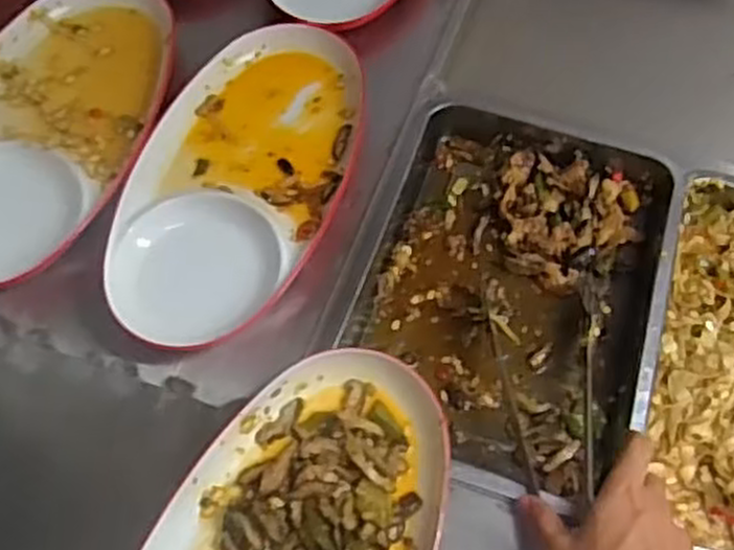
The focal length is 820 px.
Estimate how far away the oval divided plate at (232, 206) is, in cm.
73.5
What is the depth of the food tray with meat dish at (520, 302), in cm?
73.4
